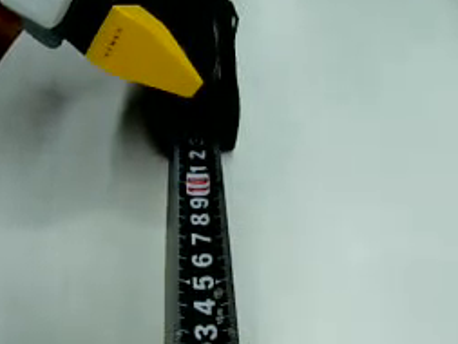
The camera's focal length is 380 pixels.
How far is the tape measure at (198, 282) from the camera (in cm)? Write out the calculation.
Real size ≈ 2.2 cm
Endpoints: (168, 285), (231, 279)
Apparent size = √((231 - 168)² + (285 - 279)²) = 63 px
Depth = focal length × real size / apparent size = 380 × 2.2 / 63 = 13.3 cm
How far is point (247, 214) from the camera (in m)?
0.179
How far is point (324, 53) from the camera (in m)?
0.259
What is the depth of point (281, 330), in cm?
14.5
